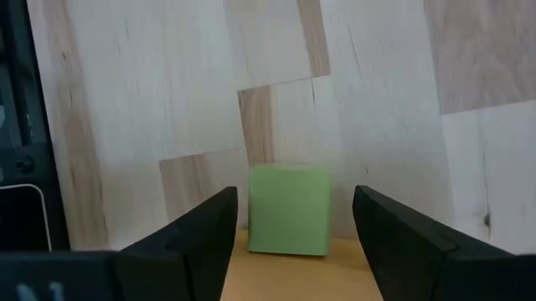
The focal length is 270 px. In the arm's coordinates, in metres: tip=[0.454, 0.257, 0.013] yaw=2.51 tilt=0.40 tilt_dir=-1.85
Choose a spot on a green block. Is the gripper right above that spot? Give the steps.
Green block: at (289, 207)
Going straight down, the gripper lands at: (297, 198)
Error right in the picture ≈ -0.002 m
Error up in the picture ≈ 0.000 m
Picture right, in the arm's axes = (cos(yaw), sin(yaw)) = (cos(2.51), sin(2.51)) = (-0.807, 0.590)
Picture up, in the arm's axes = (-sin(yaw), cos(yaw)) = (-0.590, -0.807)
Move = error right × picture right + error up × picture up = -0.002 × (-0.807, 0.590) + 0.000 × (-0.590, -0.807) = (0.002, -0.001) m
New position = tip + move = (0.454, 0.257) + (0.002, -0.001) = (0.456, 0.256) m
Length of the move = √(0.002² + (-0.001)²) = 0.002 m
Lined up (within 0.02 m)? 0.002 < 0.02, so yes
